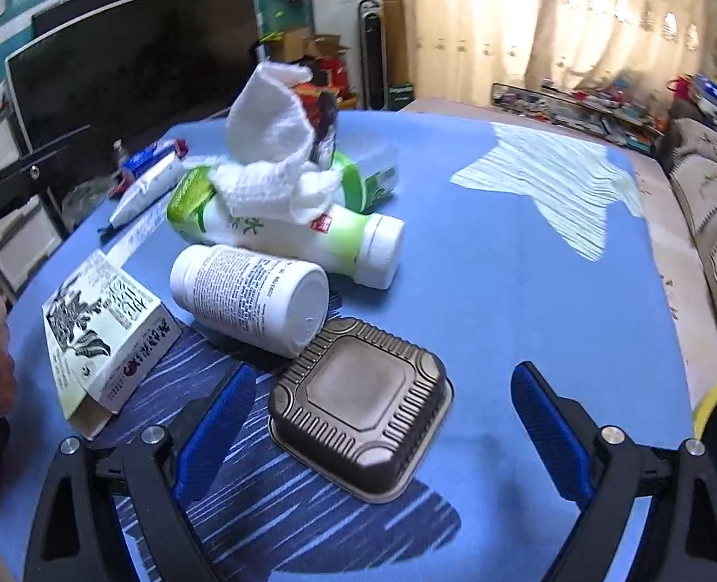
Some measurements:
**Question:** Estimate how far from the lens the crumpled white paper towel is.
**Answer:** 16.5 cm

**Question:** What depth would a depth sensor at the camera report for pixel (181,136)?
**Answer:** 42.7 cm

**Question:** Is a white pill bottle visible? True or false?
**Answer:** true

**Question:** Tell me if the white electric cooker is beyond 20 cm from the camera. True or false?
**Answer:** I'd need a view that shows the white electric cooker, and this one doesn't.

